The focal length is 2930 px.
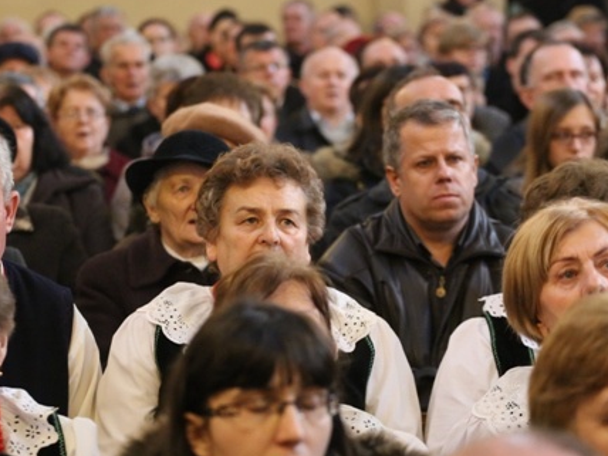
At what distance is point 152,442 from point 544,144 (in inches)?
246

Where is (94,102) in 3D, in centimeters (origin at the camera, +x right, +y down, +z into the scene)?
(-103, -62, 1441)

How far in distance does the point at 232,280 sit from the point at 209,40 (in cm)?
1715

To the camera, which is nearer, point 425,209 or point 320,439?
point 320,439

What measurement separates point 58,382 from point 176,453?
2531mm

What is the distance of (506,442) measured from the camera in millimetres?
4206

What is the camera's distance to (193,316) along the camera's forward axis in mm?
7671

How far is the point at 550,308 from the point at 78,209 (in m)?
5.24

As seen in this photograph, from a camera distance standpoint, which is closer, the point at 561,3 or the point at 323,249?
the point at 323,249

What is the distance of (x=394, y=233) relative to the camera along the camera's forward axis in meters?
9.60

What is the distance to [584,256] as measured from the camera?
24.2 ft

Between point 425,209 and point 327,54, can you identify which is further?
point 327,54

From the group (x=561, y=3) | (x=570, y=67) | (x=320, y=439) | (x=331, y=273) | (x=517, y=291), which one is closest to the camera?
(x=320, y=439)

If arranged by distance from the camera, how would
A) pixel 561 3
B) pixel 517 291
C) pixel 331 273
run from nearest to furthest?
pixel 517 291, pixel 331 273, pixel 561 3

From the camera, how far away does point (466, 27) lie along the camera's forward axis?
1889cm

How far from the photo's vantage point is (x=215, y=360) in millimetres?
5314

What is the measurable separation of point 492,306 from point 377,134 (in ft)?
15.7

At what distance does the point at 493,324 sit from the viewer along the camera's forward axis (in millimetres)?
7719

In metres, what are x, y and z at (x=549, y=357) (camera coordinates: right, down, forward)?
(0.49, 0.26, 5.81)

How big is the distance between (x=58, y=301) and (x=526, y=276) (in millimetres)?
1423

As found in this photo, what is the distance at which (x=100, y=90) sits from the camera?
1471cm

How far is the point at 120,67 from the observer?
58.2 feet

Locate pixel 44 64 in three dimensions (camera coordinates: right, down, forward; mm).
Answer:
(-1812, -1142, 20450)
